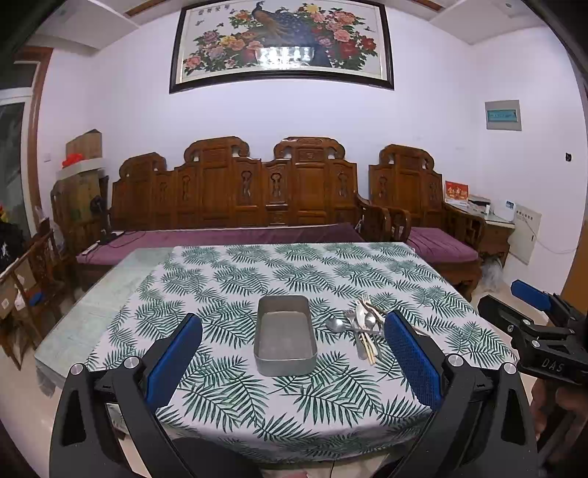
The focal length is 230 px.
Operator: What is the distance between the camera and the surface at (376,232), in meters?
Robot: Roughly 1.20 meters
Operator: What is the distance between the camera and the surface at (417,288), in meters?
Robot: Roughly 0.67 meters
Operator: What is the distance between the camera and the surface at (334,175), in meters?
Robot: Roughly 1.59 meters
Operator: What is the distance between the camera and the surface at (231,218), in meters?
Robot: Roughly 1.61 meters
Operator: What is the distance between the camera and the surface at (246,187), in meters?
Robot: Roughly 1.59 meters
